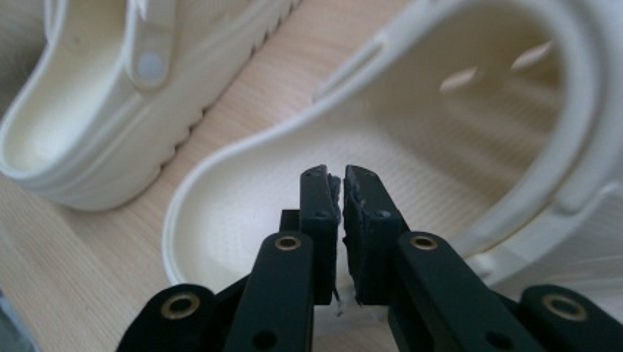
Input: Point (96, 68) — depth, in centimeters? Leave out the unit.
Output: 21.3
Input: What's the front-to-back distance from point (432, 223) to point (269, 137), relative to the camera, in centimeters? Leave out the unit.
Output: 3.0
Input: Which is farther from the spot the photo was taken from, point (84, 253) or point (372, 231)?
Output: point (84, 253)
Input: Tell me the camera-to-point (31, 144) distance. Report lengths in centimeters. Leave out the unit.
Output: 18.8
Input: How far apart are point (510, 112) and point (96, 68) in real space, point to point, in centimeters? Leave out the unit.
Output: 25.8
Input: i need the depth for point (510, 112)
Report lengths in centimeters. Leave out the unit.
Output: 16.9
